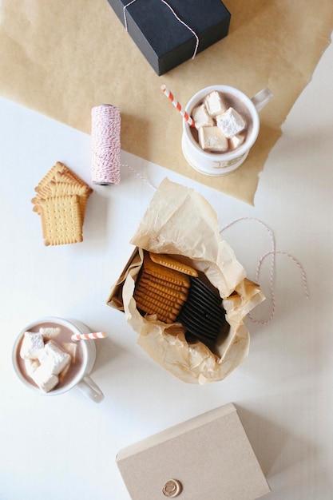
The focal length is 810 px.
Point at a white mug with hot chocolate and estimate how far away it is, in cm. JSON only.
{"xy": [56, 358], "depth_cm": 101.3}
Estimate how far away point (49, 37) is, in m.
1.123
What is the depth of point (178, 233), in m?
0.997
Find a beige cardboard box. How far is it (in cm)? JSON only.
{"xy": [195, 461], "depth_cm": 101.6}
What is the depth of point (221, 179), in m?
1.102
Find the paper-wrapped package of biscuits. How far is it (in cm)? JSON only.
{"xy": [185, 288], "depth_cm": 103.2}
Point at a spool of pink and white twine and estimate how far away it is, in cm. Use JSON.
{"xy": [105, 144], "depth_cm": 107.0}
